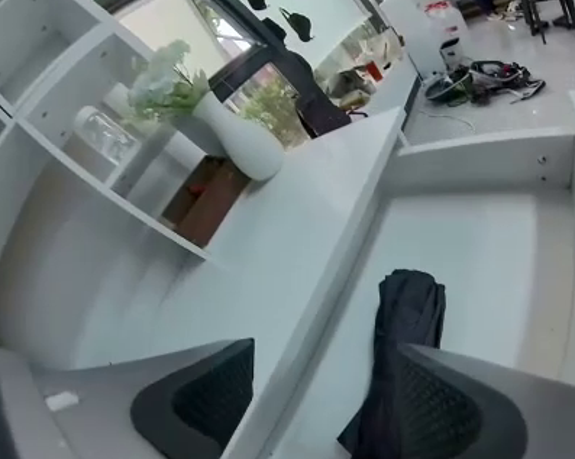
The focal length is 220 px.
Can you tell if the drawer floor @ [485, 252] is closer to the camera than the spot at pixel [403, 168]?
Yes

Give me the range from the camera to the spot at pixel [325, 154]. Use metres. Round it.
0.33 metres

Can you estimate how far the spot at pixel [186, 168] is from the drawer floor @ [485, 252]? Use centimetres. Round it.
82 centimetres

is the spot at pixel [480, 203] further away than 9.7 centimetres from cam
Yes

